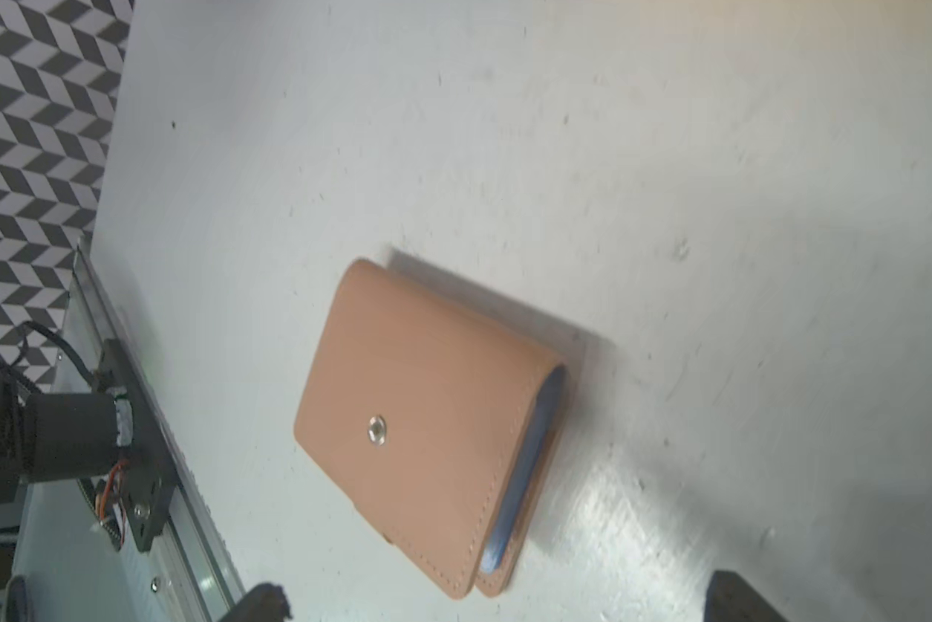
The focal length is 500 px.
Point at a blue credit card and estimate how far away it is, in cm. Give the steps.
Pixel: (547, 400)
Endpoints: (488, 573), (560, 366)
Apparent size = sqrt((560 - 488)^2 + (573 - 366)^2) = 219 px
Real size: about 6.7 cm
Distance = focal length * real size / apparent size = 500 * 6.7 / 219 = 15.3 cm
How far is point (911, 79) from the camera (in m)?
0.107
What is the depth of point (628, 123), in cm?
14.7
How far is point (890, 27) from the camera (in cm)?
11.0
